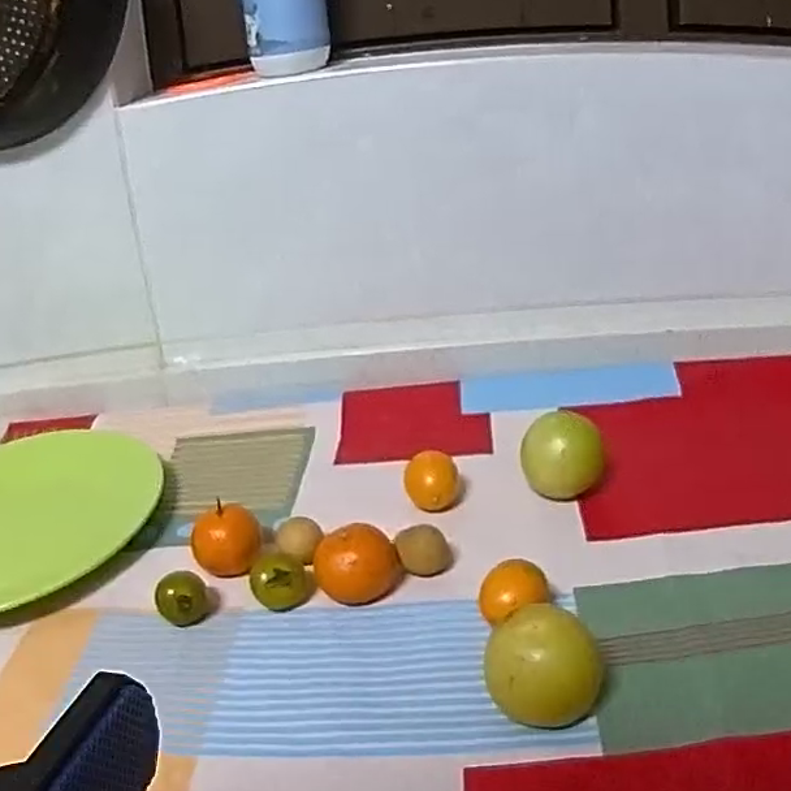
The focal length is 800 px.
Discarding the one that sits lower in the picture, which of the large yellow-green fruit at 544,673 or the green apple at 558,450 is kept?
the green apple
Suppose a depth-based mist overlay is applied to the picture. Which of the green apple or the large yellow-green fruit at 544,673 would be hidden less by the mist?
the large yellow-green fruit
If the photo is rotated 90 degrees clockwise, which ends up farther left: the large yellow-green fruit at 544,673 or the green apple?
the large yellow-green fruit
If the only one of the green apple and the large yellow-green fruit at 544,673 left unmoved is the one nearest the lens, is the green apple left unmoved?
no
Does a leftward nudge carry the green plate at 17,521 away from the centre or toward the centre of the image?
away from the centre
